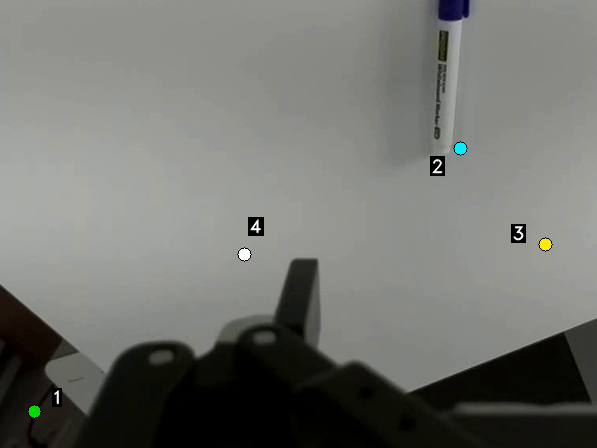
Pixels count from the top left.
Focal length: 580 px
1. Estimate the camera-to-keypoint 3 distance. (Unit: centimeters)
45.6
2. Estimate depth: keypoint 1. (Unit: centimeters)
147.1
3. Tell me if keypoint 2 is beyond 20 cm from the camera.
Yes
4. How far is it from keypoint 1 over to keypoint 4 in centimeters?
120.4
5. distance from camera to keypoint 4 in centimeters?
49.5
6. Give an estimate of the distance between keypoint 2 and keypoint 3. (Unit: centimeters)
11.5
